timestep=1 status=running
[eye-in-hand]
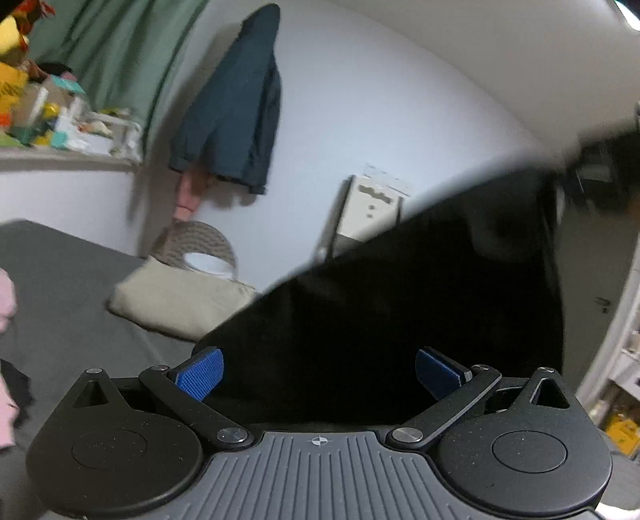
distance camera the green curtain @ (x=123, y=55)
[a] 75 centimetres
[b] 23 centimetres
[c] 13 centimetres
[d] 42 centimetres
a
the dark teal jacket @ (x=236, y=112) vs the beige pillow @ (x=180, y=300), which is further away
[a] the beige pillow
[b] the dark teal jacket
b
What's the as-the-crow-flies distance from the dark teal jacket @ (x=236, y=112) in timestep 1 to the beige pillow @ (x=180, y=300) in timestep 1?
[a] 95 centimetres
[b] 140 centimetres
a
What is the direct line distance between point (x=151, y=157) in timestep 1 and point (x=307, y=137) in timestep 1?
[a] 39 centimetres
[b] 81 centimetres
b
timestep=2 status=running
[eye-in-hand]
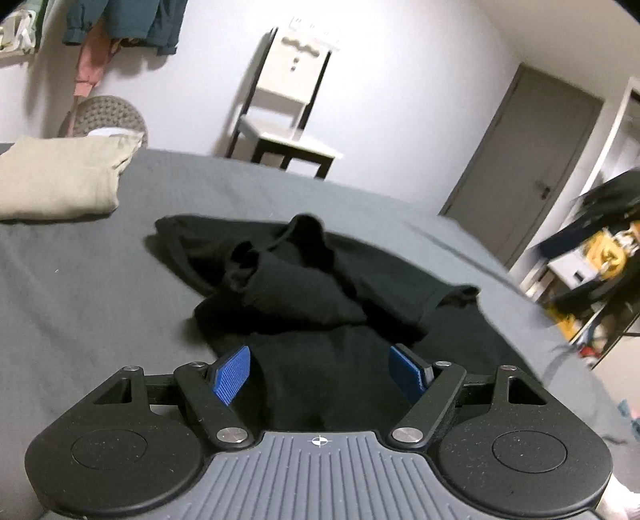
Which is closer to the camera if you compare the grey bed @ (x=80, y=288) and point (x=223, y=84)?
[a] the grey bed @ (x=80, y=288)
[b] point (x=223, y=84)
a
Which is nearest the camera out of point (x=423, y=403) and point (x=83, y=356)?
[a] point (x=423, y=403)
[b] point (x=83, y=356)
a
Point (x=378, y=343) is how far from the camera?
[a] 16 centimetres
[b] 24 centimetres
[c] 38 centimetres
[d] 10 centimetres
b
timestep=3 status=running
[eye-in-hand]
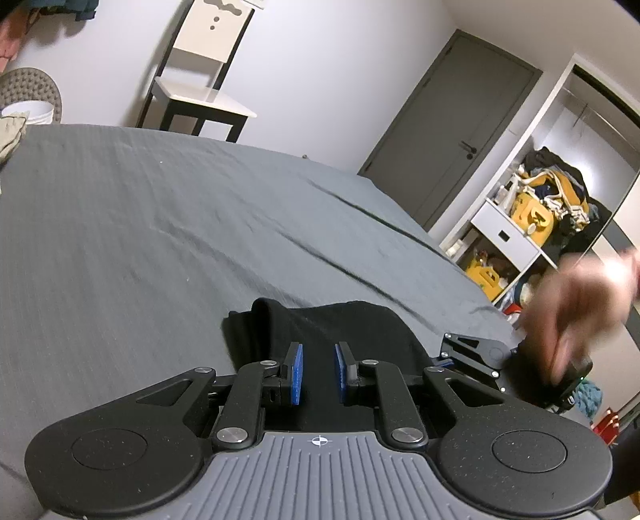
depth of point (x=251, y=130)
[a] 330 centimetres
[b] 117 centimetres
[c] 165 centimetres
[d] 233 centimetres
c
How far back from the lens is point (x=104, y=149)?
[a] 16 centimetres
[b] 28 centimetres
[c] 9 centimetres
b
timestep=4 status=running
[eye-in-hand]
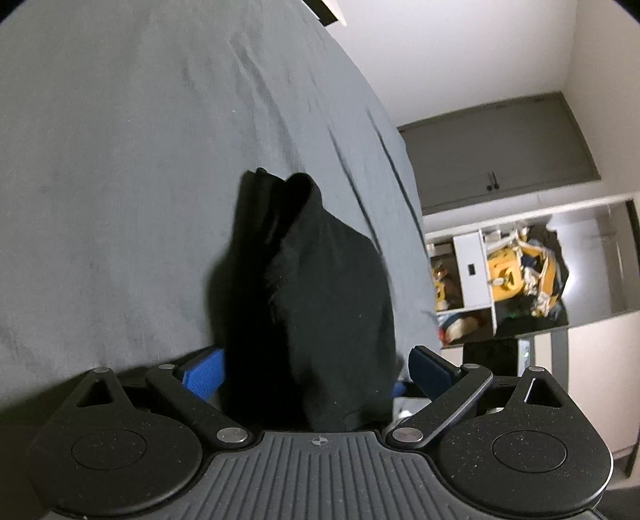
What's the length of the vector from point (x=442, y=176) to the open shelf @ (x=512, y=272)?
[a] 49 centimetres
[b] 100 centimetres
b
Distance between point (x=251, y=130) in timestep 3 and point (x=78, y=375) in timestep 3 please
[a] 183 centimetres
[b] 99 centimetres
a
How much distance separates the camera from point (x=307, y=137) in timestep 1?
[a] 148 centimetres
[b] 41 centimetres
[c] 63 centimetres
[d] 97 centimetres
a
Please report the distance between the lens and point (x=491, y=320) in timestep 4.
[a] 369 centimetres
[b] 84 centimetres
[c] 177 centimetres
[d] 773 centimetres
c
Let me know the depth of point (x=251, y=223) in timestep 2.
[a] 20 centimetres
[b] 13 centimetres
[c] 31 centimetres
c
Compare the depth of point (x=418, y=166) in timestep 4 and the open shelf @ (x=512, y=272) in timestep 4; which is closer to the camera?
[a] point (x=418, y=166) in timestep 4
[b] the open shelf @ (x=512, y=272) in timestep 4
b
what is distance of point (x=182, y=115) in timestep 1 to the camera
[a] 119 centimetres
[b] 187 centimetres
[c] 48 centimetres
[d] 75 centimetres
a
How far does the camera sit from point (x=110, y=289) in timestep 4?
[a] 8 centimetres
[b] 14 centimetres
a
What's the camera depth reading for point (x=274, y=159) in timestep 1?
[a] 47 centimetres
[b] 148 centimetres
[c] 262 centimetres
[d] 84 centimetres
b
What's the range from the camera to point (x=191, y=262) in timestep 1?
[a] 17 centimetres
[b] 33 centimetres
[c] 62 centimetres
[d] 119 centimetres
d
